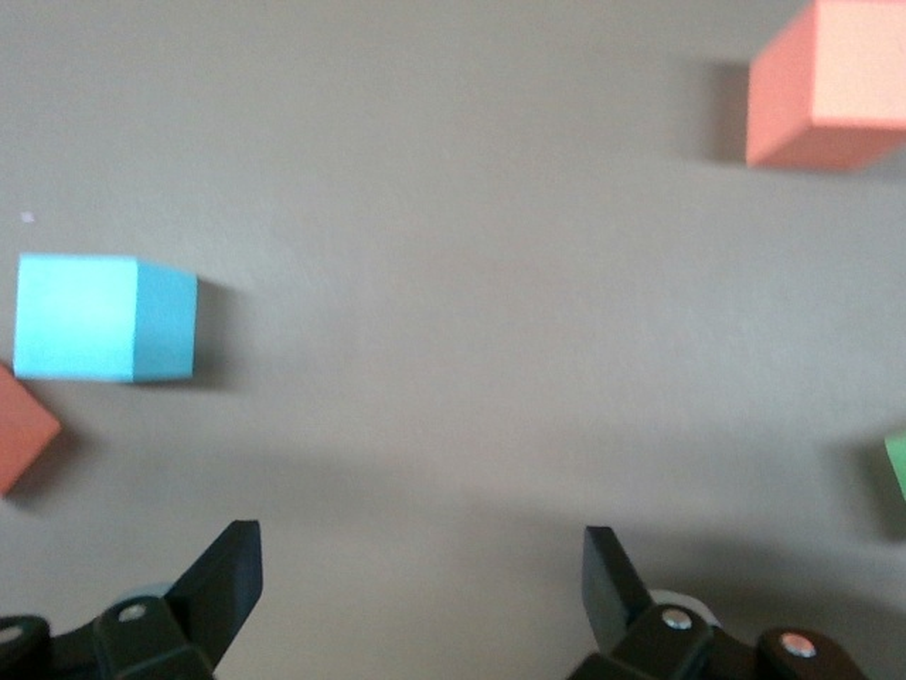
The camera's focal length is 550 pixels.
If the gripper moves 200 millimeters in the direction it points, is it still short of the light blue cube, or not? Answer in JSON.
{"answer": false}
